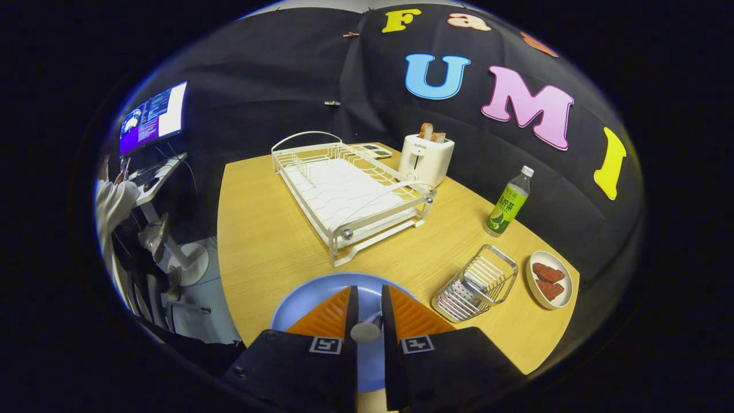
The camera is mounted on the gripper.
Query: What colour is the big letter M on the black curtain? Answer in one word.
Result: Pink
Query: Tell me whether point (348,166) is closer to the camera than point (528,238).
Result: No
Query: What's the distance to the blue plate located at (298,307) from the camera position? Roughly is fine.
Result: 0.20 metres
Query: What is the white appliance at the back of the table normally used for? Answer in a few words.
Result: Toasting bread
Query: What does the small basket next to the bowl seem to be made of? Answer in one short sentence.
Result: It seems to be made of shiny metal.
